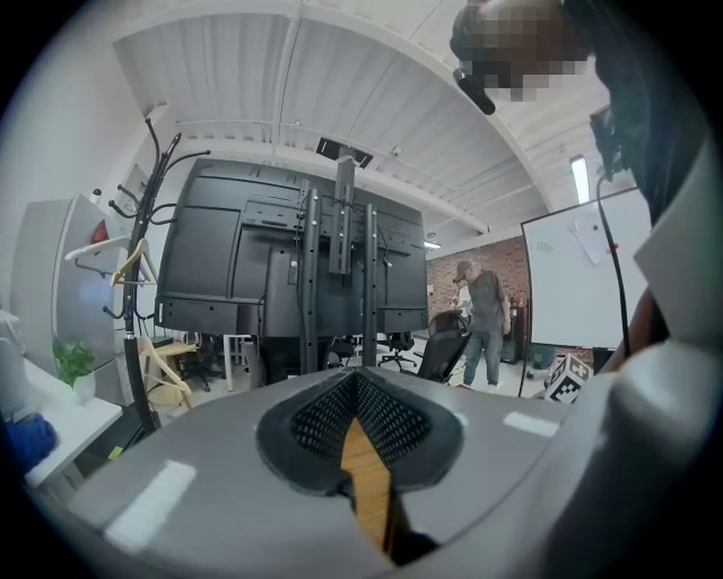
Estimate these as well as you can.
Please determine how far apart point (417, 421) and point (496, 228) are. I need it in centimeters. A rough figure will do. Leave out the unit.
515
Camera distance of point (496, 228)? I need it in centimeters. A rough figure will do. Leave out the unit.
355
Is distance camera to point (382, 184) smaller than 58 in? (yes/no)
No.
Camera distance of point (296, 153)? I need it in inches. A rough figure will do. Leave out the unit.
66
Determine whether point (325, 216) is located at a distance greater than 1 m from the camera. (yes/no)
No.
